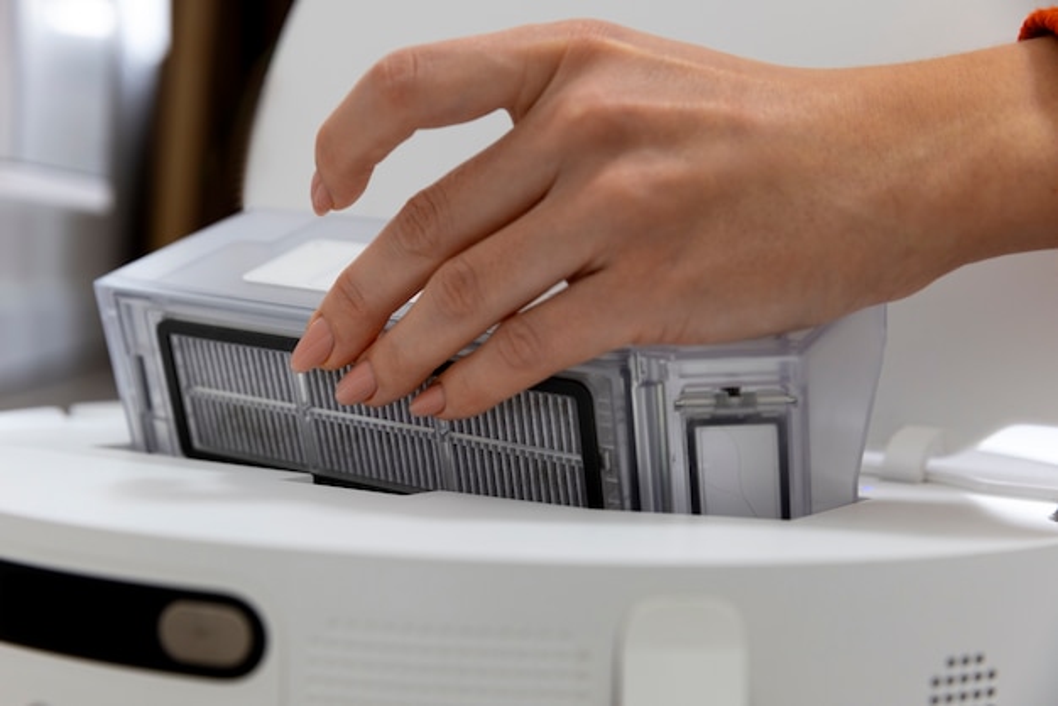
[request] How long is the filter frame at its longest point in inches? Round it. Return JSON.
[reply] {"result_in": 4}
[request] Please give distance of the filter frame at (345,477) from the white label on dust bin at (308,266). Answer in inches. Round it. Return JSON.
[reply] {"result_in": 2}
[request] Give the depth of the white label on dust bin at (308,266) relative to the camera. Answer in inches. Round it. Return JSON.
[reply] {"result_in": 18}
